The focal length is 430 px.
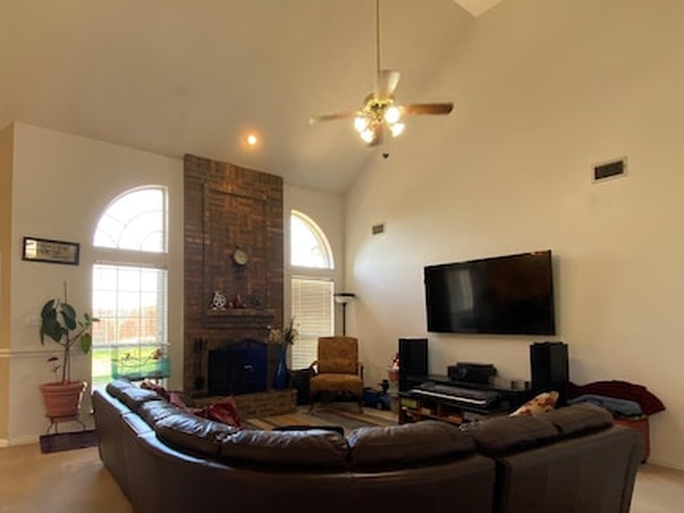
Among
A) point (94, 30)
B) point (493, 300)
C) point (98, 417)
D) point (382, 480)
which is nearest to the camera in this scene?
point (382, 480)

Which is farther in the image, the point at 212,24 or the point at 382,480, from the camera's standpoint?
the point at 212,24

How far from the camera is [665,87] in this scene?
443cm

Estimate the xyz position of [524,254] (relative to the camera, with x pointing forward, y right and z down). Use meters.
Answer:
(5.12, 1.96, 0.01)

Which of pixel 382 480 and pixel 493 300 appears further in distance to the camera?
pixel 493 300

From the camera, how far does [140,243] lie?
536cm

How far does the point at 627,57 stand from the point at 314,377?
4.90m

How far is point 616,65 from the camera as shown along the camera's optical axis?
474cm

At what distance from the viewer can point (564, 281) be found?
16.0 ft

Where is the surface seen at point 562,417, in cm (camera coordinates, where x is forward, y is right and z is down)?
(236, 113, 86)

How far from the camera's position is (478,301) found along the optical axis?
212 inches

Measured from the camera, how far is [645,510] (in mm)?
3079

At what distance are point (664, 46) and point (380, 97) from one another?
2.78 metres

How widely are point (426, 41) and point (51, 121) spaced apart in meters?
4.52

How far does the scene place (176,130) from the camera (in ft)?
17.7

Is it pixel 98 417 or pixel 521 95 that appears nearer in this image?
pixel 98 417

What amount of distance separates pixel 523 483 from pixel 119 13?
15.8ft

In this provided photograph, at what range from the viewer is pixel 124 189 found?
520 centimetres

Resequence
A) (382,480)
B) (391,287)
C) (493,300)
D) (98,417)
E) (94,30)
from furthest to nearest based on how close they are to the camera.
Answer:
(391,287) → (493,300) → (94,30) → (98,417) → (382,480)

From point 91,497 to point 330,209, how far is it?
5.60m

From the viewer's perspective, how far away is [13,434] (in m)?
3.91

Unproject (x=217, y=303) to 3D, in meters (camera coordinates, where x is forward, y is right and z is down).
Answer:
(5.75, -1.74, 0.66)

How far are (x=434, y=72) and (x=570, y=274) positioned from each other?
3222mm
